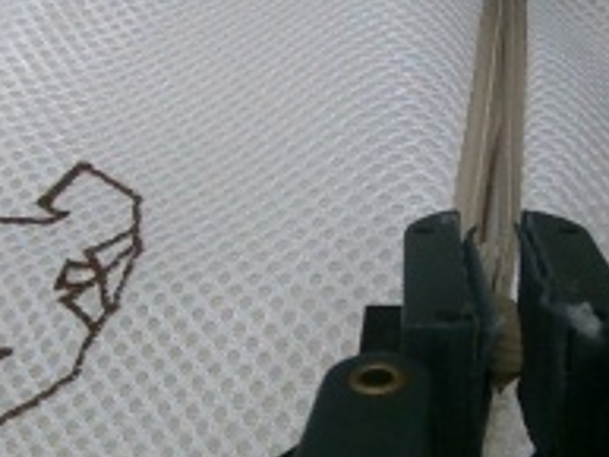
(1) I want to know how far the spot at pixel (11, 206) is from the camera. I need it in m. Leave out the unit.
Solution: 0.184
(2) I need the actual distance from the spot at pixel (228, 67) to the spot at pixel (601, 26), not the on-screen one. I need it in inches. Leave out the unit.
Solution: 4.2
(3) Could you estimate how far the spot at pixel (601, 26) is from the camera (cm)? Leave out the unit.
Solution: 18.6
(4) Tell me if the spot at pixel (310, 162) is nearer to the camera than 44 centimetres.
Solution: yes
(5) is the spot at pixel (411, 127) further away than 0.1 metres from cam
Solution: yes
